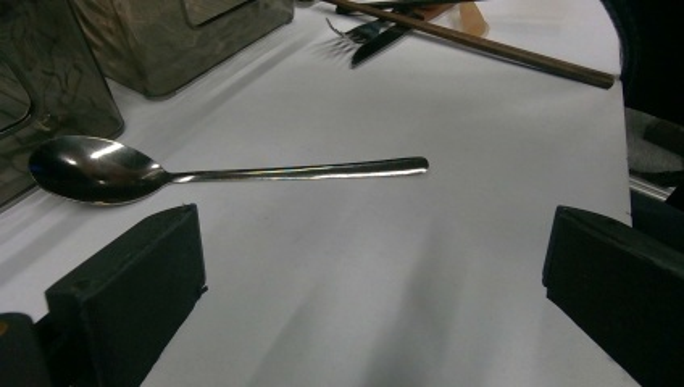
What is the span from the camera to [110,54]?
19.8 cm

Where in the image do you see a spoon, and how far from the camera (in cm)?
[204,174], 17.7 cm

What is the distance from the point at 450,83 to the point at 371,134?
0.092m

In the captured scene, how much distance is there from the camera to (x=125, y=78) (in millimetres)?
207

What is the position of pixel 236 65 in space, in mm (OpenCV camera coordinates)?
(-74, -90, 243)

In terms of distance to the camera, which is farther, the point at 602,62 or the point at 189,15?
the point at 602,62

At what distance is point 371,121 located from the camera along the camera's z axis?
8.70 inches

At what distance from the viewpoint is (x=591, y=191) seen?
0.666 feet

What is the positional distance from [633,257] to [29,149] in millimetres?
211

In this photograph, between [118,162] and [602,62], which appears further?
[602,62]

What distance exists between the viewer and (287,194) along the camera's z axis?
6.95 inches

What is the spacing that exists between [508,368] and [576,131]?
180mm

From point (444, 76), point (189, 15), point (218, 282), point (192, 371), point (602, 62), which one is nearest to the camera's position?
point (192, 371)

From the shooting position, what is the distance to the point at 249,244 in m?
0.156

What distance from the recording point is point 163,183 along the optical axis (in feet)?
0.562

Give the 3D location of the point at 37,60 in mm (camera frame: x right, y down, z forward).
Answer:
(-123, -54, 140)

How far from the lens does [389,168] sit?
19.6 cm

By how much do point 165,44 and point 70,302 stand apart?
18.4 cm
